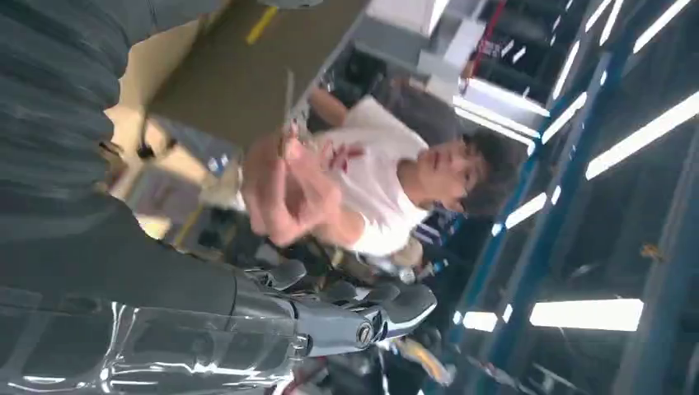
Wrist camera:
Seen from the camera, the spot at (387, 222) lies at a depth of 89.0 cm.
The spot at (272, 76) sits 42.6 cm from the camera.
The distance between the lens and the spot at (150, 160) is 55.4 cm.
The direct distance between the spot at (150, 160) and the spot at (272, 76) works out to 26.8 cm.
